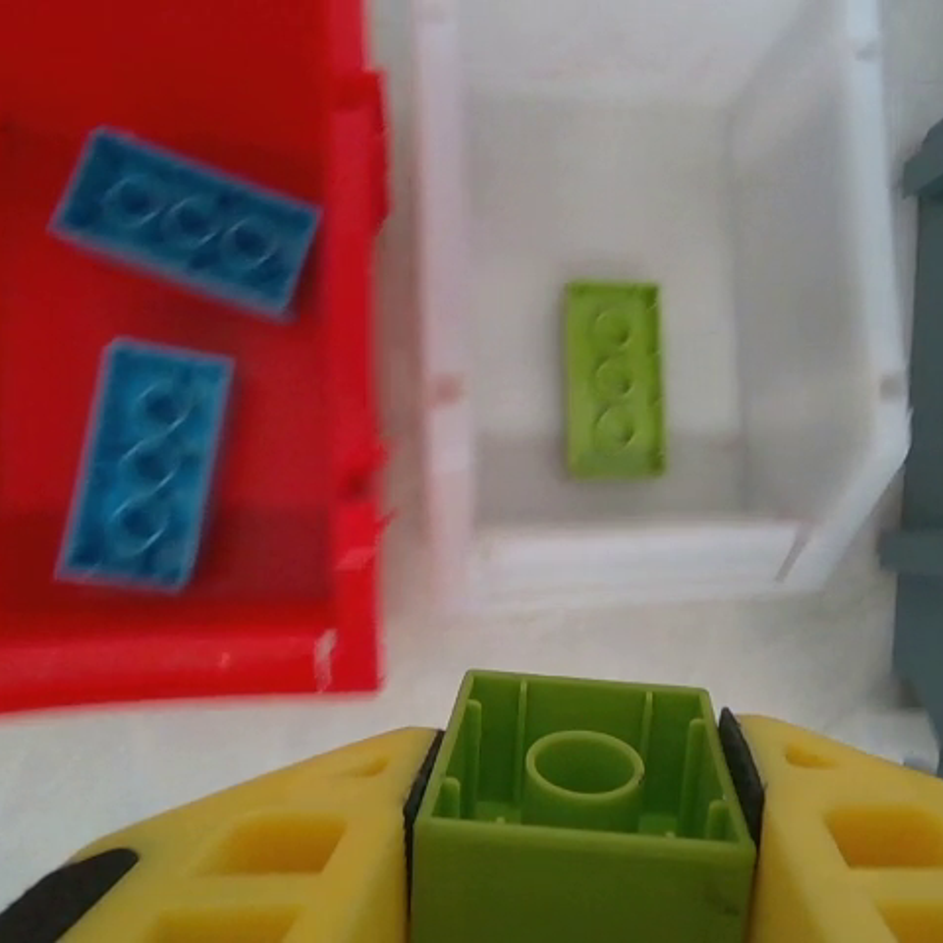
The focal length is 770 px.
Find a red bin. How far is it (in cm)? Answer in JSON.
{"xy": [154, 670], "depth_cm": 19.0}
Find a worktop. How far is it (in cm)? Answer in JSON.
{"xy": [154, 755], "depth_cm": 22.7}
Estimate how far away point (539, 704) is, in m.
0.094
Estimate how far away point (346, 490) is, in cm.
16.7
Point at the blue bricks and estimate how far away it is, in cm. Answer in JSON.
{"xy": [148, 462], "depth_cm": 20.9}
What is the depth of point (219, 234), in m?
0.215
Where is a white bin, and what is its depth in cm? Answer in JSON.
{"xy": [633, 560], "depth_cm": 21.6}
